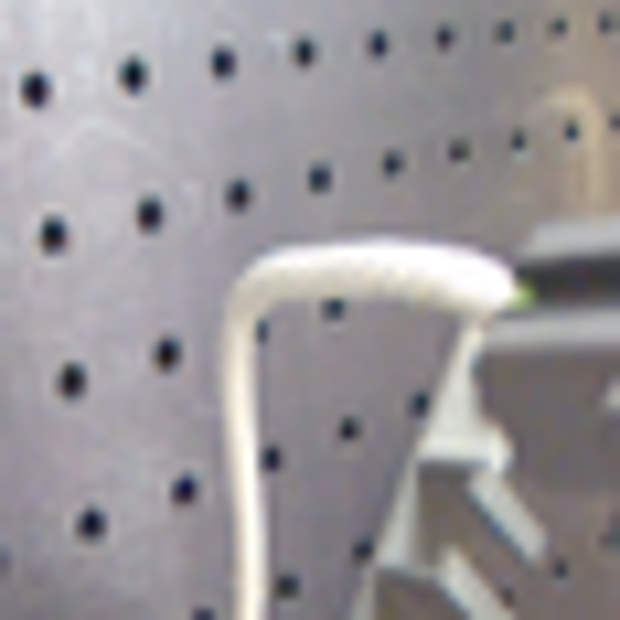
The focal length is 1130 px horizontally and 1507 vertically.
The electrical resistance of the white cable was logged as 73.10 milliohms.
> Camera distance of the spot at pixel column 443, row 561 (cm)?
28.0 centimetres
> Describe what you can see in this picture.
A blurry view shows a bent white cable in front of a grey metal surface with rows of small dark holes, with grey and dark angular parts at the right.
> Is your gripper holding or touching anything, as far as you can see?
I can't tell for sure, but a white cable runs right up to the grey and dark part at the right edge, which may be my gripper.
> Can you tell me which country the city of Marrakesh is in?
Marrakesh is in Morocco.
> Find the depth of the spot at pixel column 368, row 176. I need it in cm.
30.1 centimetres
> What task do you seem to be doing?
Possibly handling a cable
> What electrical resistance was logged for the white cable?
73.10 milliohms
